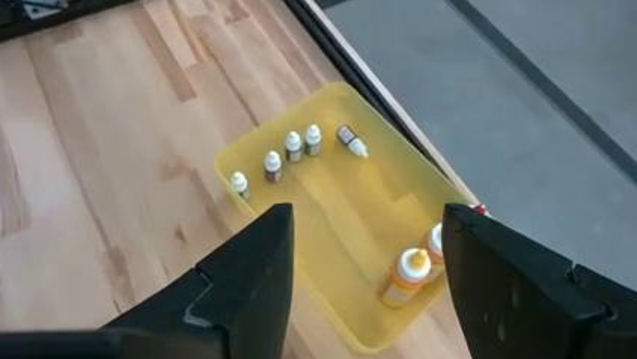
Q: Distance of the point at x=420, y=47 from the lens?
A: 189.4 cm
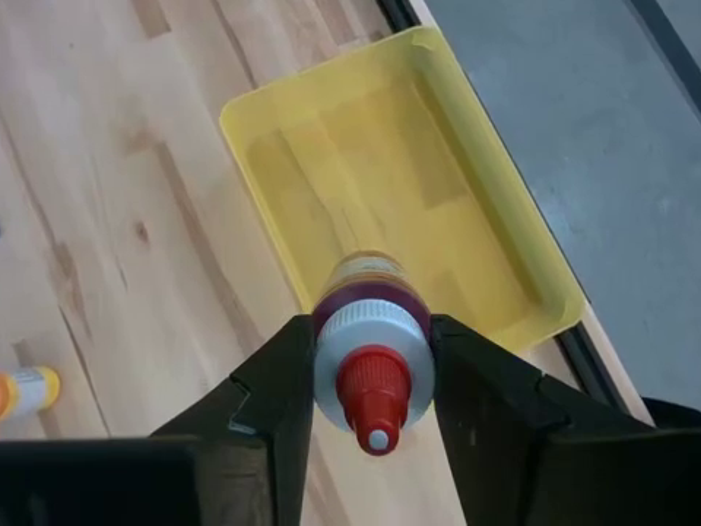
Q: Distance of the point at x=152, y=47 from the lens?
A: 42.0 cm
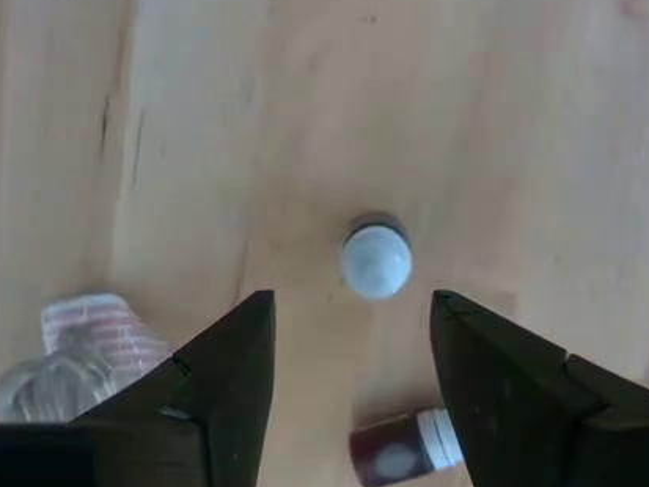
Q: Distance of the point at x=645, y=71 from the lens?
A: 14.5 cm
